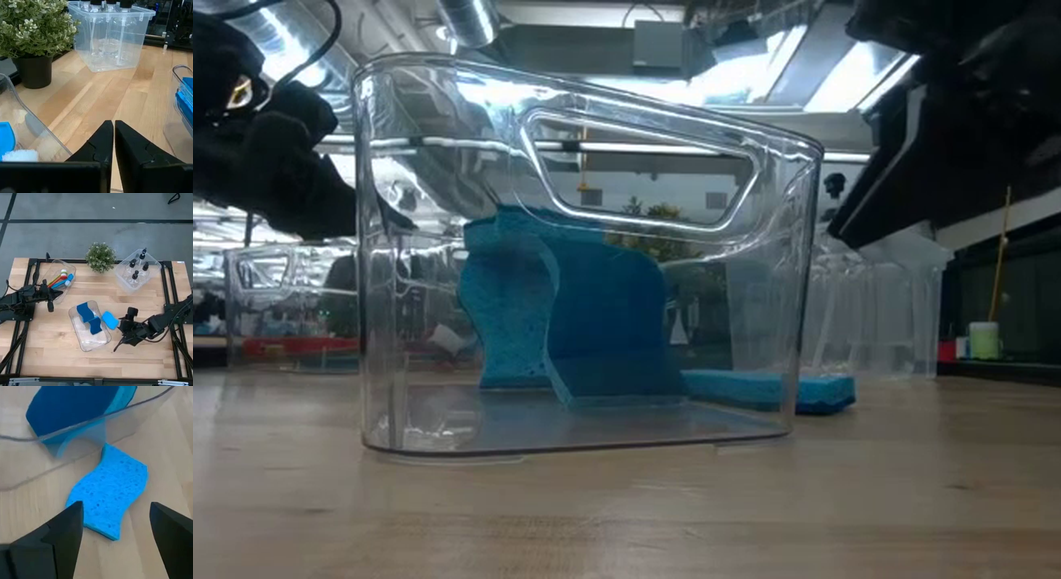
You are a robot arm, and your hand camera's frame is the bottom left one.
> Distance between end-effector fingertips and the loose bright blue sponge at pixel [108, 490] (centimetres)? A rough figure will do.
9
